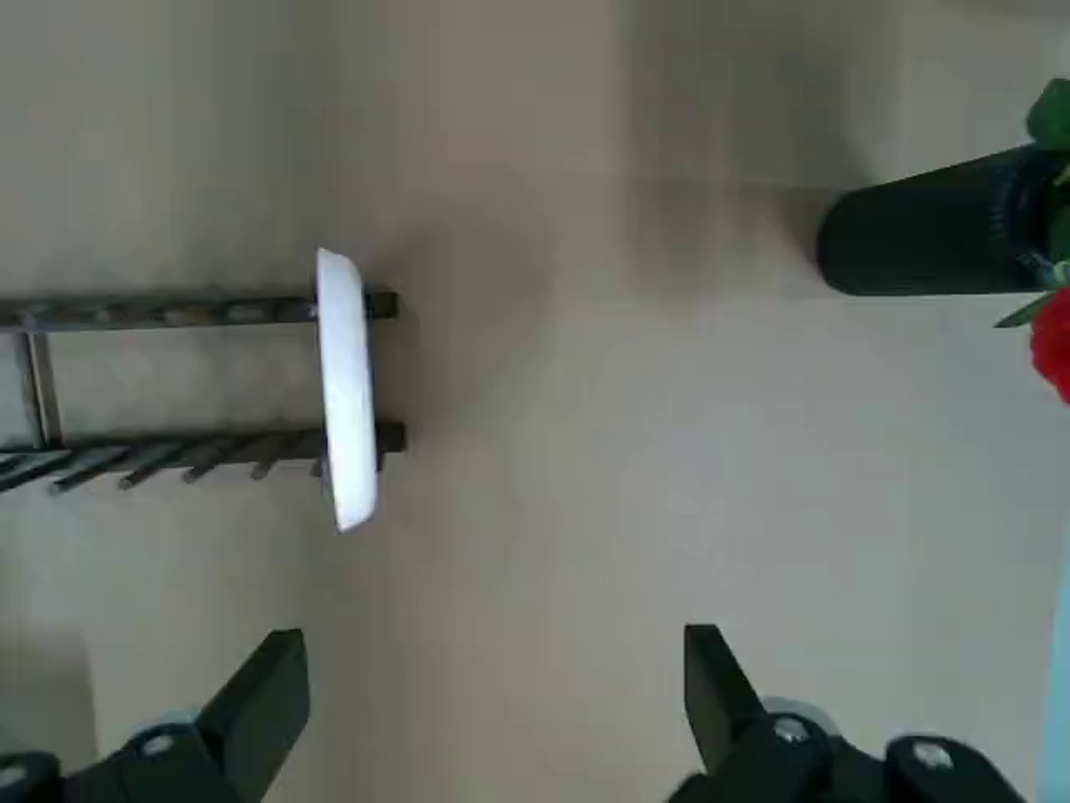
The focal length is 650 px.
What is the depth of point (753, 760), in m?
0.09
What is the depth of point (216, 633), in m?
0.53
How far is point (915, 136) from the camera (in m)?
0.58
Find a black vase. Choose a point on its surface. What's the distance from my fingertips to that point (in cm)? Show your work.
Where the fingertips would meet: at (501, 631), depth ≈ 15.6 cm
Black vase: at (960, 230), depth ≈ 42.5 cm
Forward = object depth − fingertip depth = 42.5 − 15.6 = 26.9 cm
Right of the fingertips ≈ 28.8 cm
Down from the fingertips ≈ -17.0 cm
Straight-line distance = √(forward² + right² + down²) = √(26.9² + 28.8² + (-17.0)²) = 42.9 cm
